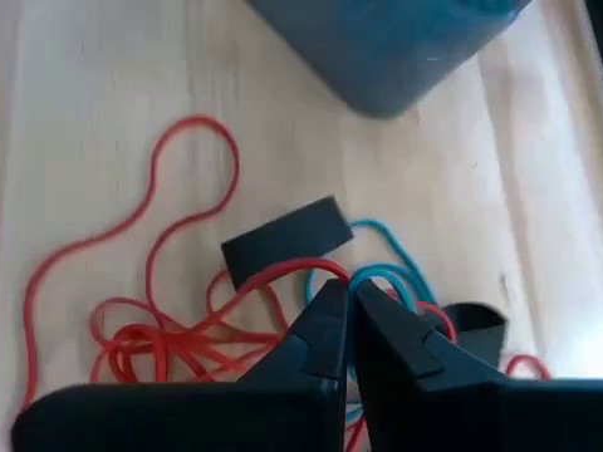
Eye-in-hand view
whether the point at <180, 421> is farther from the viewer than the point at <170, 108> No.
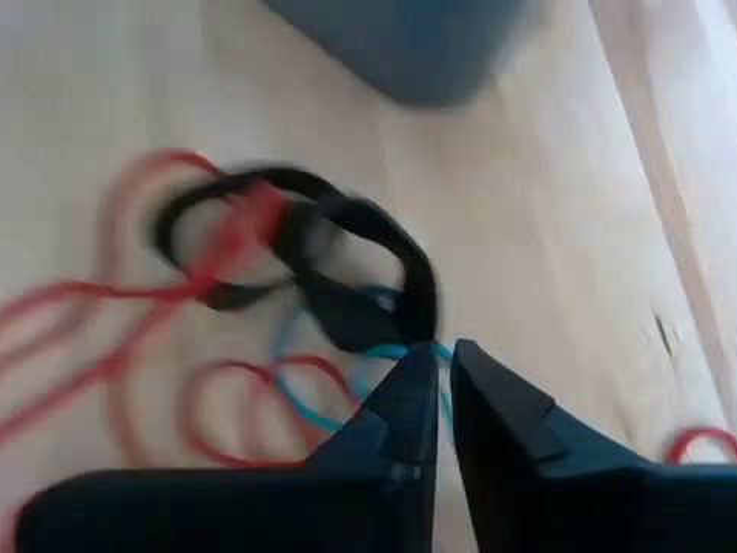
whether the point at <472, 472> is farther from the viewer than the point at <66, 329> No.
